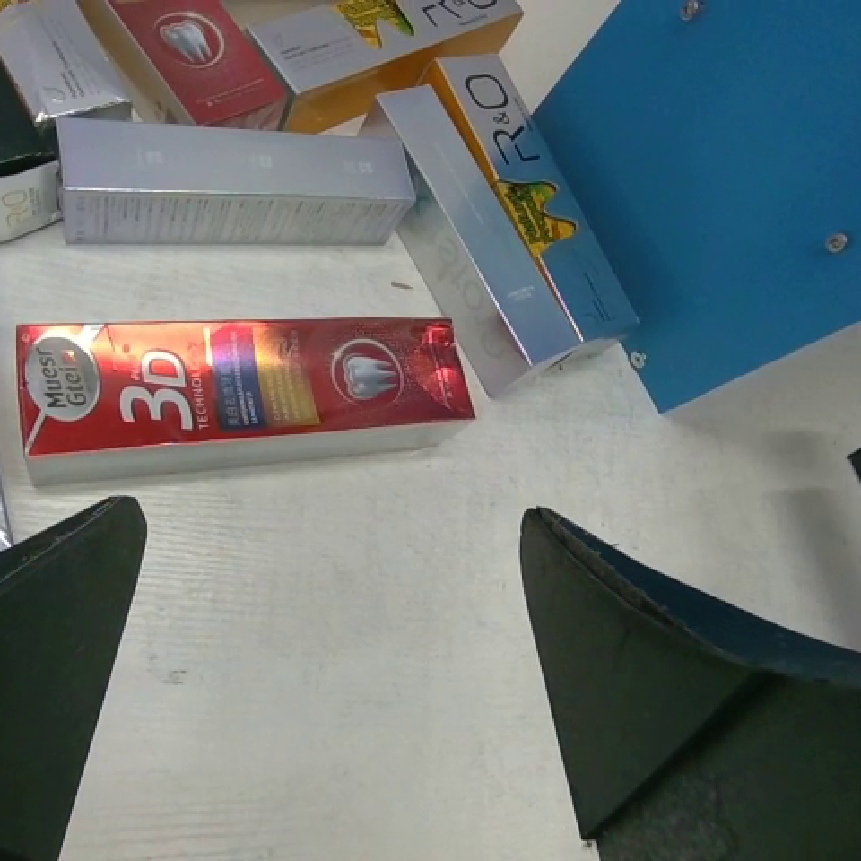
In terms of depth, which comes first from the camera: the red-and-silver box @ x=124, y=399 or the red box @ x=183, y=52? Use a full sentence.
Between the red-and-silver box @ x=124, y=399 and the red box @ x=183, y=52, the lens is nearest to the red-and-silver box.
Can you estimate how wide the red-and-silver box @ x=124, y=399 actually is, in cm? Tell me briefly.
The breadth of the red-and-silver box @ x=124, y=399 is about 6.4cm.
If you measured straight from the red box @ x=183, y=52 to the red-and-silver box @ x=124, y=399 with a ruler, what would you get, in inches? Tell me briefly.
The red box @ x=183, y=52 and the red-and-silver box @ x=124, y=399 are 7.3in apart.
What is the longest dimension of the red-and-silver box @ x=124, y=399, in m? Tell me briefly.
The length of the red-and-silver box @ x=124, y=399 is about 0.191m.
